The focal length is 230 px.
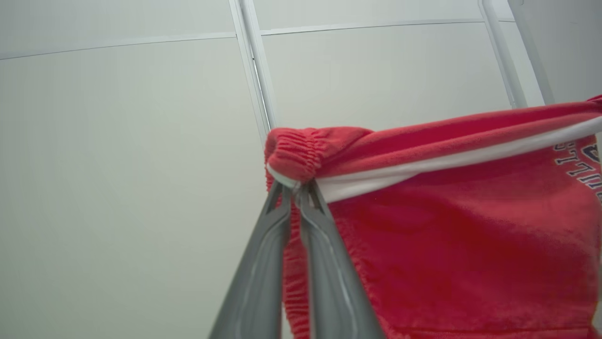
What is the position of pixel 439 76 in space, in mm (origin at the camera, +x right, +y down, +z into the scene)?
(510, -323, 844)

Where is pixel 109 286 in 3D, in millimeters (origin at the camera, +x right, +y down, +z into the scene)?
(-449, 285, 517)

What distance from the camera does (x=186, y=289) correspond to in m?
0.559

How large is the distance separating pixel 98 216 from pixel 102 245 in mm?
68

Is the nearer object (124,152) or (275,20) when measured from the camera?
(124,152)

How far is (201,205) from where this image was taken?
0.596m

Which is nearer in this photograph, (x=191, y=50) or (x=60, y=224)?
(x=60, y=224)

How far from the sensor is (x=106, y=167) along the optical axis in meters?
0.553

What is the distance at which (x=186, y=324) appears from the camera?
1.800 feet

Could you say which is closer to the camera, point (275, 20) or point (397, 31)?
point (275, 20)

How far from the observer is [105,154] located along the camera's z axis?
56.2 cm

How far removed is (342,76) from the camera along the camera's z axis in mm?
747

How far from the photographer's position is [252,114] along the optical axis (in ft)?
2.203

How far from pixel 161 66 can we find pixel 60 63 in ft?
0.813

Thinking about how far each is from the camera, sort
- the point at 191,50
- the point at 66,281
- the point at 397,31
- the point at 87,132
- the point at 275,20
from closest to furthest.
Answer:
the point at 66,281 < the point at 87,132 < the point at 191,50 < the point at 275,20 < the point at 397,31

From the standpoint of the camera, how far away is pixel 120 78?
596mm

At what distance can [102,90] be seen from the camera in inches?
22.88

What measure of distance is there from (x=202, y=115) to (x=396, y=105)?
62.1 cm

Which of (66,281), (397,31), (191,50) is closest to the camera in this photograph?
(66,281)

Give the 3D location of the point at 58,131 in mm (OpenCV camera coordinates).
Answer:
(-606, -81, 544)

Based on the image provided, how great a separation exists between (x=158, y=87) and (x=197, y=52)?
0.494 ft

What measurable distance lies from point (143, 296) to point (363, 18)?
41.52 inches

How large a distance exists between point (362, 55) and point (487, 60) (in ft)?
1.909
